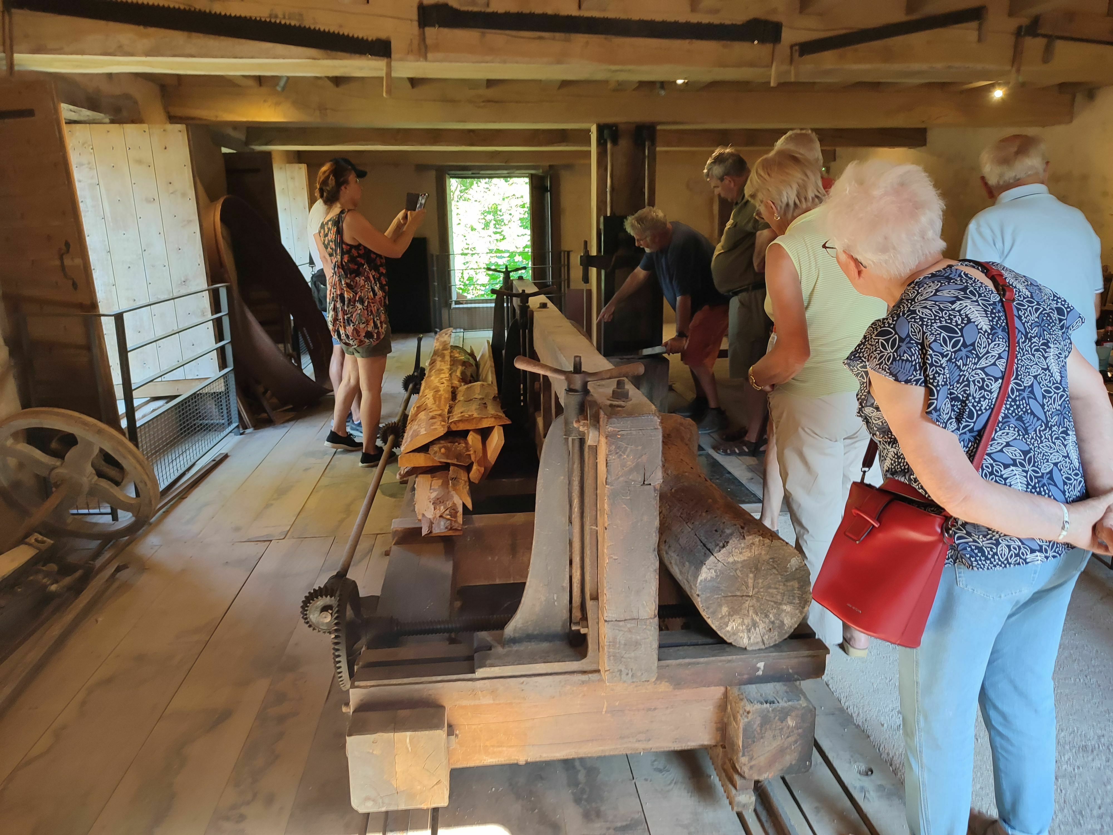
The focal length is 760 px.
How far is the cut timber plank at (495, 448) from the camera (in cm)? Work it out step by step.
Edge pixels: (502, 426), (484, 464)
Real span ~ 15.3 cm
Apparent span = sqrt((502 - 484)**2 + (464 - 426)**2) = 42 px
Distance from the camera = focal length * real span / apparent span = 760 * 15.3 / 42 = 276.9 cm
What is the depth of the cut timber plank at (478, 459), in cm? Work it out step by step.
Edge pixels: (475, 429), (478, 482)
Real span ~ 19.2 cm
Apparent span = sqrt((478 - 475)**2 + (482 - 429)**2) = 53 px
Distance from the camera = focal length * real span / apparent span = 760 * 19.2 / 53 = 275.3 cm
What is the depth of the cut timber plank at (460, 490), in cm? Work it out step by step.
Edge pixels: (460, 466), (466, 507)
Real span ~ 13.8 cm
Apparent span = sqrt((466 - 460)**2 + (507 - 466)**2) = 41 px
Distance from the camera = focal length * real span / apparent span = 760 * 13.8 / 41 = 255.8 cm
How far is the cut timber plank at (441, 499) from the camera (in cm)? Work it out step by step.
Edge pixels: (438, 471), (438, 535)
Real span ~ 20.4 cm
Apparent span = 535 - 471 = 64 px
Distance from the camera = focal length * real span / apparent span = 760 * 20.4 / 64 = 242.2 cm
